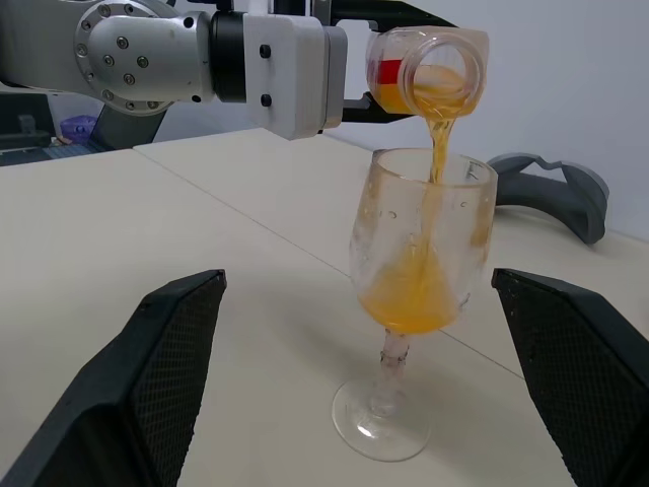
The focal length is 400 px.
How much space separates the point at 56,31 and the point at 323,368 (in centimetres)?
26.2

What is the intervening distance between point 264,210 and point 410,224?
37.2 cm

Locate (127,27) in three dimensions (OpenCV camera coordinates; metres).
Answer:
(-0.098, -0.111, 0.202)

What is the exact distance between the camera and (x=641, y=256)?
0.498 meters

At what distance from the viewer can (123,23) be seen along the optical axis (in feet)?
0.659

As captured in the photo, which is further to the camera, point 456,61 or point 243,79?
point 243,79

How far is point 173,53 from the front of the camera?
207mm

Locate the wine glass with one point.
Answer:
(410, 294)

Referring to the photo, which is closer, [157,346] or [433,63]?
[157,346]

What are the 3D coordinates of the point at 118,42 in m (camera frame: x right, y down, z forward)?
(-0.104, -0.105, 0.205)

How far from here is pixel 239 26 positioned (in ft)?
0.677

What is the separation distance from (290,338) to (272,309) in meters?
0.039

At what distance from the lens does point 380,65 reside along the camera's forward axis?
0.167m

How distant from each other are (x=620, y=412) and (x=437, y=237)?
0.126 m

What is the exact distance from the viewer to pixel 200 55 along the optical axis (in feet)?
0.683

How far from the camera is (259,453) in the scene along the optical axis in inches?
9.25

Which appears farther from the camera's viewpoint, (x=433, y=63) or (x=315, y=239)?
(x=315, y=239)

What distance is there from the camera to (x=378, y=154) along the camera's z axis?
0.615ft
